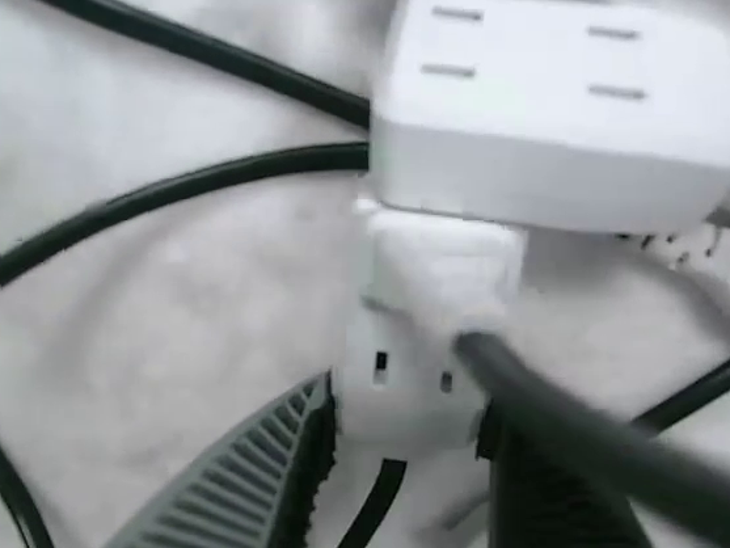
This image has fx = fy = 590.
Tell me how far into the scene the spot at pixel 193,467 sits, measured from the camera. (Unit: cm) Around 9.7 cm.
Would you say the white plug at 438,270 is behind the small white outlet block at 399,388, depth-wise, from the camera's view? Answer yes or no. No.
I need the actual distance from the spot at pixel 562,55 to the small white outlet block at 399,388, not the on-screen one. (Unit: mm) Roughly 62 mm.
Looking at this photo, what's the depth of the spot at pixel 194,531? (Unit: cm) The camera is 8.6 cm from the spot at pixel 194,531.
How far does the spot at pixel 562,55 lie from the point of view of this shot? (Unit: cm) Estimated at 7.0 cm.
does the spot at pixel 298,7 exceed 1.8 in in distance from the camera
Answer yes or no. Yes.
